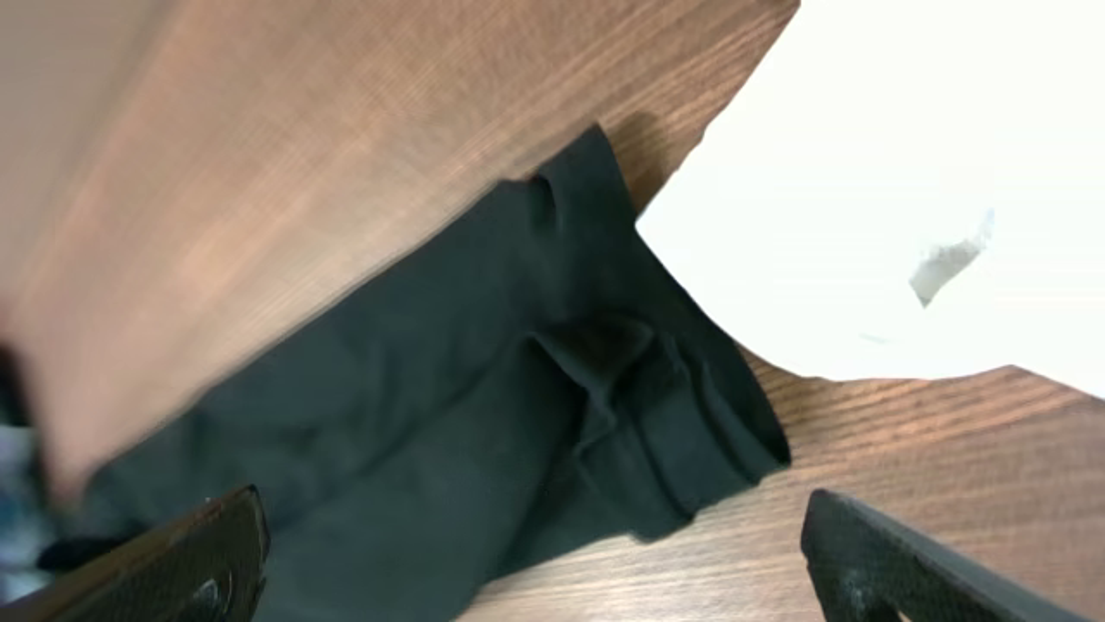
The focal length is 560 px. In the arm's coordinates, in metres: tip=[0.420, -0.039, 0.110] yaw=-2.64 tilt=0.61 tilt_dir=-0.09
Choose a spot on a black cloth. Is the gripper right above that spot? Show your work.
Black cloth: pixel (546, 412)
Where the gripper would land: (691, 401)
Gap right in the image ≈ -0.051 m
Gap up in the image ≈ -0.011 m
Image right, in the arm's axes = (cos(yaw), sin(yaw)) = (cos(-2.64), sin(-2.64)) = (-0.877, -0.481)
Image up, in the arm's axes = (-sin(yaw), cos(yaw)) = (0.481, -0.877)
Move = gap right × image right + gap up × image up = -0.051 × (-0.877, -0.481) + (-0.011) × (0.481, -0.877) = (0.039, 0.034) m
New position = tip + move = (0.420, -0.039) + (0.039, 0.034) = (0.459, -0.005) m
Length of the move = √(0.039² + 0.034²) = 0.052 m
Lined up (within 0.02 m)? 0.052 ≥ 0.02, so no
